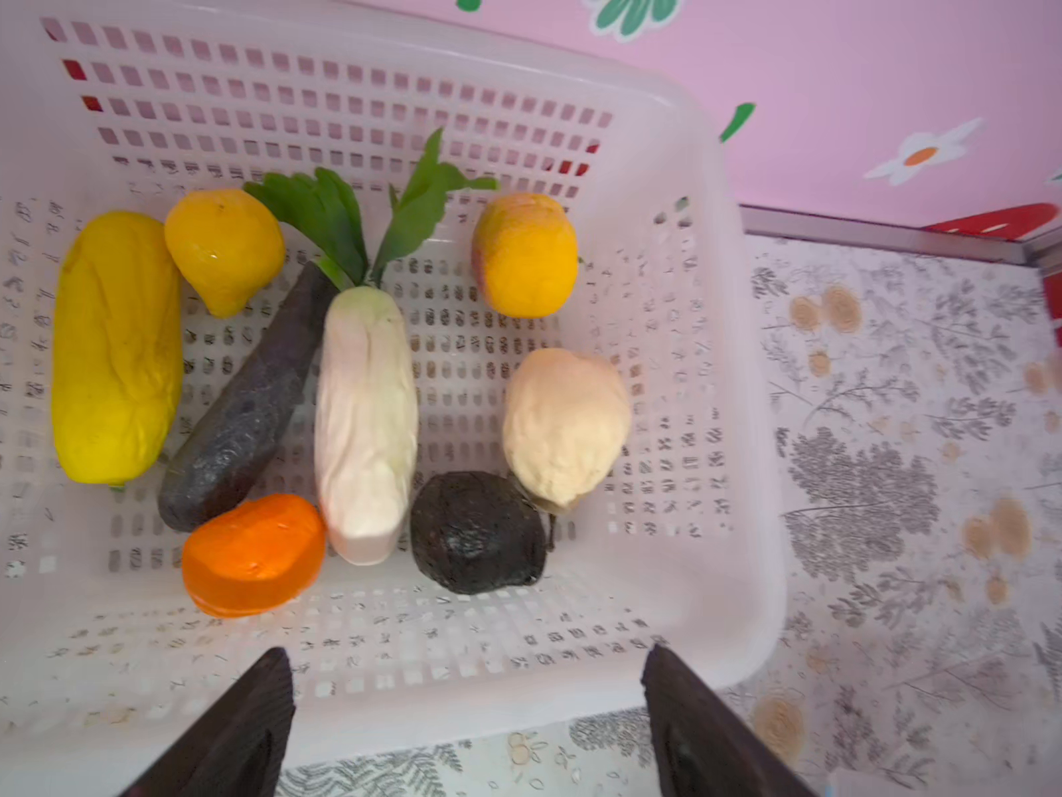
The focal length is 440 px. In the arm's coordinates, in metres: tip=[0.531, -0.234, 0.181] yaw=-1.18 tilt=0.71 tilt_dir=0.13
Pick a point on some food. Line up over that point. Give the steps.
Food: pixel (564, 424)
Where the gripper would land: (406, 583)
Error right in the image ≈ 0.072 m
Error up in the image ≈ 0.074 m
Image right, in the arm's axes = (cos(yaw), sin(yaw)) = (cos(-1.18), sin(-1.18)) = (0.381, -0.925)
Image up, in the arm's axes = (-sin(yaw), cos(yaw)) = (0.925, 0.381)
Move = error right · image right + error up · image up = 0.072 · (0.381, -0.925) + 0.074 · (0.925, 0.381) = (0.096, -0.038) m
New position = tip + move = (0.531, -0.234) + (0.096, -0.038) = (0.627, -0.272) m
Length of the move = √(0.096² + (-0.038)²) = 0.103 m
Lined up before moving (within 0.02 m)? 0.103 ≥ 0.02, so no
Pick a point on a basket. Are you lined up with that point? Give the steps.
Basket: pixel (743, 386)
Where the gripper would land: (406, 583)
Error right in the image ≈ 0.140 m
Error up in the image ≈ 0.084 m
Image right, in the arm's axes = (cos(yaw), sin(yaw)) = (cos(-1.18), sin(-1.18)) = (0.381, -0.925)
Image up, in the arm's axes = (-sin(yaw), cos(yaw)) = (0.925, 0.381)
Move = error right · image right + error up · image up = 0.140 · (0.381, -0.925) + 0.084 · (0.925, 0.381) = (0.131, -0.097) m
New position = tip + move = (0.531, -0.234) + (0.131, -0.097) = (0.662, -0.331) m
Length of the move = √(0.131² + (-0.097)²) = 0.163 m
Lined up (within 0.02 m)? 0.163 ≥ 0.02, so no
